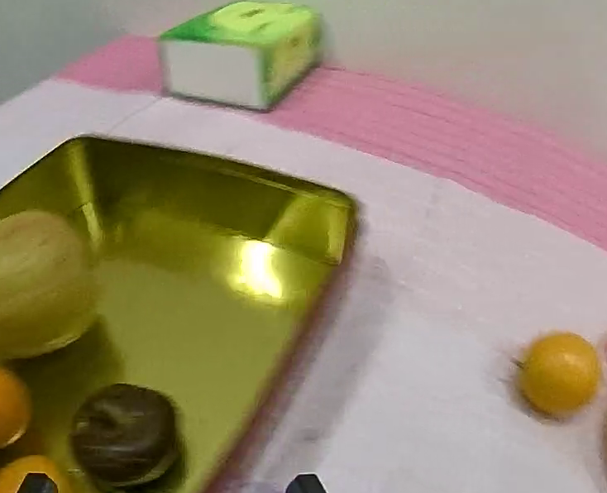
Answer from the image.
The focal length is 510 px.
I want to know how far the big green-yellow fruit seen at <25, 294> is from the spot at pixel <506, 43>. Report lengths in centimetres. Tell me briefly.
About 41.1 centimetres, straight-line.
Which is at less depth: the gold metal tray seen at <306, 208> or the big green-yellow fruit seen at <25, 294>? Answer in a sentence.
The big green-yellow fruit is closer.
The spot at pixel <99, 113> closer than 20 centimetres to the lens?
No.
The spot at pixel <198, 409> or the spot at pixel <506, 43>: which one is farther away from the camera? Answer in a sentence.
The spot at pixel <506, 43> is farther.
